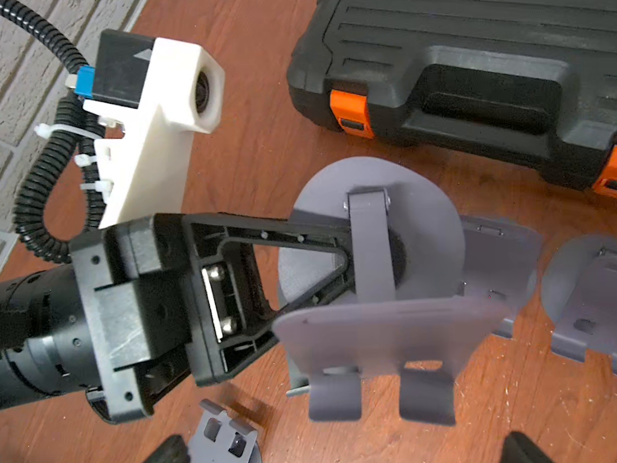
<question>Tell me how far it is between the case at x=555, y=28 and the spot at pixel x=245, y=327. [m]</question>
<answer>About 0.296m, straight-line.</answer>
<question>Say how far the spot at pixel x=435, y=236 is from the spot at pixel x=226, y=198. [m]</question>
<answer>Around 0.310m.</answer>
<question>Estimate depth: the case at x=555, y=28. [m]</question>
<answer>0.268m or so.</answer>
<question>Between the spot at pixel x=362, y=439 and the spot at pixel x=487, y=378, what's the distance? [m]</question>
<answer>Around 0.112m, point to point.</answer>
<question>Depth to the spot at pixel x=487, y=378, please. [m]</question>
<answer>Somewhere near 0.282m.</answer>
